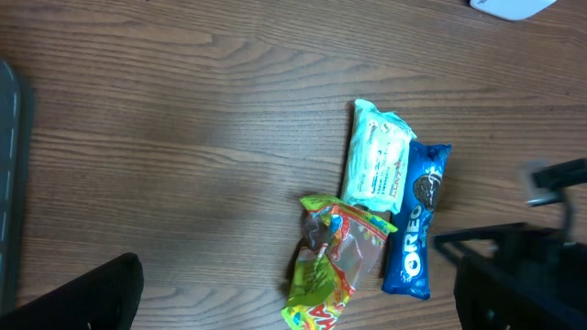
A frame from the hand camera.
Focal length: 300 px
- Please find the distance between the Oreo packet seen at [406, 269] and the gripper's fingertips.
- 30.3 cm.
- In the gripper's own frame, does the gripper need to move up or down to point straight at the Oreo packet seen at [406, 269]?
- Down.
